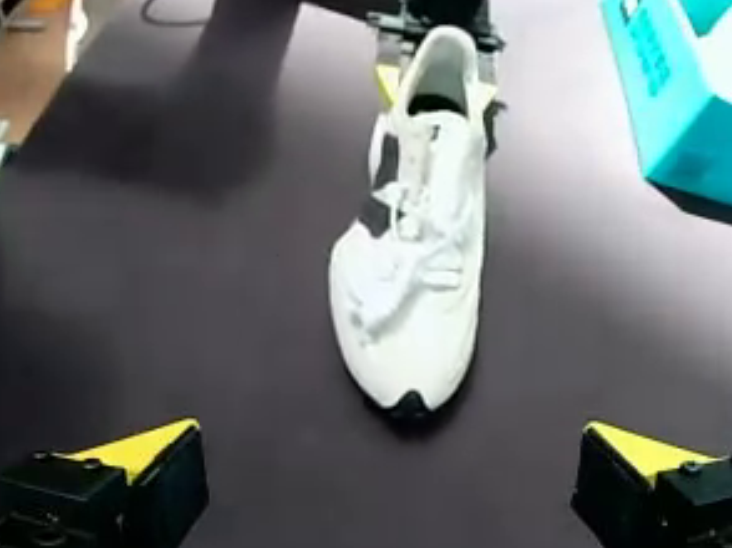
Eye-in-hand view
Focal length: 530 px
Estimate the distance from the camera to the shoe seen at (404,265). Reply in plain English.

About 14in from the camera.

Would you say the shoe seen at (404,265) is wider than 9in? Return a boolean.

False

